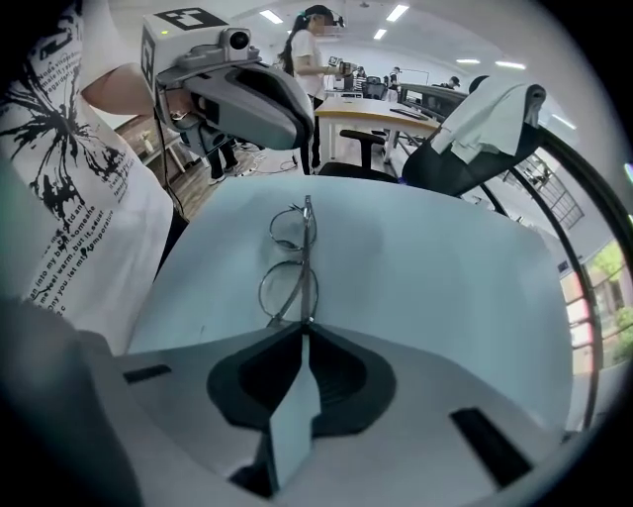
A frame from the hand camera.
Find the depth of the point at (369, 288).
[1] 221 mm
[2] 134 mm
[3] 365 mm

2

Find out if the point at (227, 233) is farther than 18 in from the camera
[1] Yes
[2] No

2

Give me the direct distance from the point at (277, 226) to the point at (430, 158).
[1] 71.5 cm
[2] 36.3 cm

1

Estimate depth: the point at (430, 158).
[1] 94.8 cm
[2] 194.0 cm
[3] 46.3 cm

3

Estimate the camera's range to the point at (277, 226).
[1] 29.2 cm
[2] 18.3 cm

2

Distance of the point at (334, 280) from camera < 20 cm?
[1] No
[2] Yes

2

